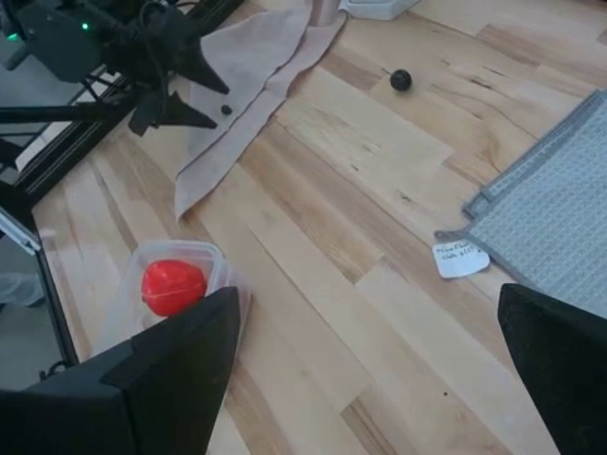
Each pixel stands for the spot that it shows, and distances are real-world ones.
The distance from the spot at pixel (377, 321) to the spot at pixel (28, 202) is 27.0in.
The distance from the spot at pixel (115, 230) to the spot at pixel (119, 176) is 4.2in.
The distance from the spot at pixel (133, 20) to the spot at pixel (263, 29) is 8.9in.
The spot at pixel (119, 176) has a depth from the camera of 27.0in.
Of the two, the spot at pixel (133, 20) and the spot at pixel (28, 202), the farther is the spot at pixel (28, 202).
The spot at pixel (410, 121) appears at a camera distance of 18.5in.
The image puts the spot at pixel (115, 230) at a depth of 24.7in.
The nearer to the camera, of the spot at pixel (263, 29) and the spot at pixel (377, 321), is the spot at pixel (377, 321).
